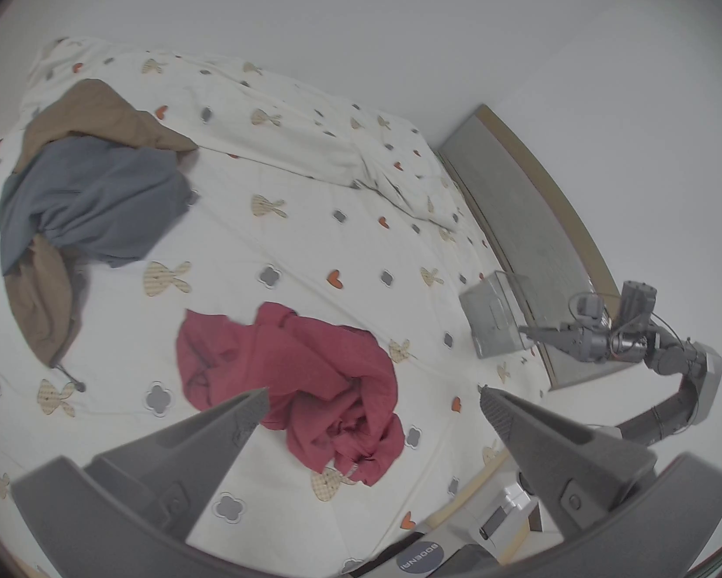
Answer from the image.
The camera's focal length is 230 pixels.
Q: How far does the surface at (224, 105) lie from the point of view of this shot, in centimetres?
A: 42.7
Q: How far does the surface at (404, 364) lie from the point of view of this shot, in centimetres?
A: 46.3
Q: How far does the surface at (418, 342) lie from the point of view of this shot, in centimetres?
A: 51.0
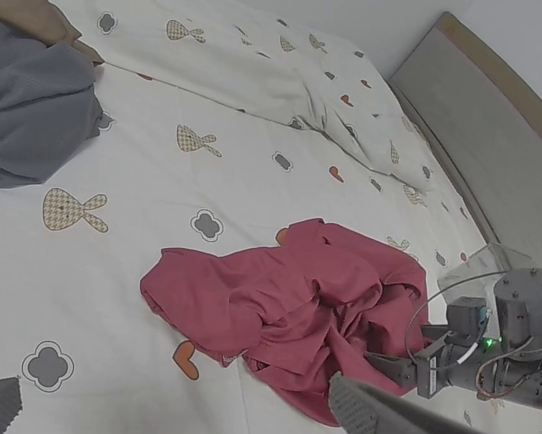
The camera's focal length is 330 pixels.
Q: How far does the surface at (144, 72) lie from the point of view of this shot, in centimetres?
A: 57.7
Q: How far does the surface at (103, 208) lie from the point of view of this shot, in centimetres?
A: 36.8
Q: How far does the surface at (115, 18) lie from the point of view of this shot, in centimetres?
A: 55.5
